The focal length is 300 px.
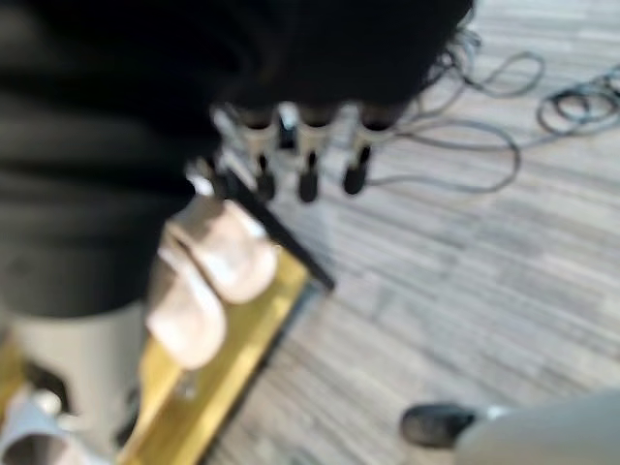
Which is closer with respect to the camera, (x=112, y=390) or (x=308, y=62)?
(x=308, y=62)

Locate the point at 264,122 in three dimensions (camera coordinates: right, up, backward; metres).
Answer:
(-0.013, 0.054, -0.133)

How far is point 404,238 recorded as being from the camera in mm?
716

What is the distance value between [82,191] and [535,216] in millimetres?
801

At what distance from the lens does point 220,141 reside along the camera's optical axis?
0.073 meters

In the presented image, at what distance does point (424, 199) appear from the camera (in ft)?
2.452

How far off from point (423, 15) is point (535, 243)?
71.3 cm

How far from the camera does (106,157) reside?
0.192ft

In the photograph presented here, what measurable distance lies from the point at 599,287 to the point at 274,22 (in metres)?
0.746

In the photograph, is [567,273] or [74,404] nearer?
[74,404]

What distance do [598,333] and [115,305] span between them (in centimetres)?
72.5

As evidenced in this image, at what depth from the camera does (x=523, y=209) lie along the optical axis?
0.660 metres

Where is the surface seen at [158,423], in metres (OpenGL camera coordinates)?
(-0.264, -0.340, -0.591)

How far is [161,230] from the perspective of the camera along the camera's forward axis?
0.263ft

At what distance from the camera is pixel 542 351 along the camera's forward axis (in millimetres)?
534

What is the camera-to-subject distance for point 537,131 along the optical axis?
73.5cm

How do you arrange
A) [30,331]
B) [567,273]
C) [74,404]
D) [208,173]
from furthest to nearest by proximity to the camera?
1. [567,273]
2. [208,173]
3. [74,404]
4. [30,331]

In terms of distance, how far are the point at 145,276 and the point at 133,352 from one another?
3.5 cm

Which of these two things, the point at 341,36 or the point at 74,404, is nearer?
the point at 341,36

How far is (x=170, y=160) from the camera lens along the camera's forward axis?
0.212ft

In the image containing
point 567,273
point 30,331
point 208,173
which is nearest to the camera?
point 30,331

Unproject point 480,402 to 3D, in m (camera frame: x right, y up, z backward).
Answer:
(0.318, -0.268, -0.531)

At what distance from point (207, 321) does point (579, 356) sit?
61.0cm
